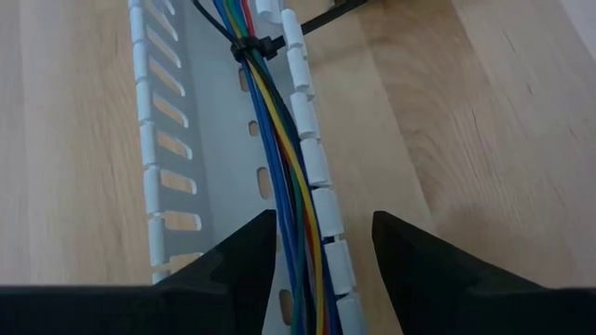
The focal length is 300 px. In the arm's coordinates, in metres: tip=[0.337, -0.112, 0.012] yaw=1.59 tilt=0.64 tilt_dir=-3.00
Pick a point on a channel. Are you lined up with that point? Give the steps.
Channel: at (186, 140)
Spot straight below the gripper: (328, 222)
Offset right in the image ~ -0.056 m
Offset up in the image ~ 0.034 m
Image right, in the arm's axes = (cos(yaw), sin(yaw)) = (cos(1.59), sin(1.59)) = (-0.019, 1.000)
Image up, in the arm's axes = (-sin(yaw), cos(yaw)) = (-1.000, -0.019)
Move = offset right * image right + offset up * image up = -0.056 * (-0.019, 1.000) + 0.034 * (-1.000, -0.019) = (-0.033, -0.057) m
Target = tip + move = (0.337, -0.112) + (-0.033, -0.057) = (0.304, -0.169) m
Length of the move = sqrt((-0.033)**2 + (-0.057)**2) = 0.066 m
Lined up (within 0.02 m)? 0.066 >= 0.02, so no
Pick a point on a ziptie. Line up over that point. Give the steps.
Ziptie: at (257, 46)
Spot straight below the gripper: (328, 222)
Offset right in the image ~ -0.026 m
Offset up in the image ~ 0.069 m
Image right, in the arm's axes = (cos(yaw), sin(yaw)) = (cos(1.59), sin(1.59)) = (-0.019, 1.000)
Image up, in the arm's axes = (-sin(yaw), cos(yaw)) = (-1.000, -0.019)
Move = offset right * image right + offset up * image up = -0.026 * (-0.019, 1.000) + 0.069 * (-1.000, -0.019) = (-0.069, -0.027) m
Target = tip + move = (0.337, -0.112) + (-0.069, -0.027) = (0.268, -0.139) m
Length of the move = sqrt((-0.069)**2 + (-0.027)**2) = 0.074 m
Lined up already (within 0.02 m)? 0.074 >= 0.02, so no
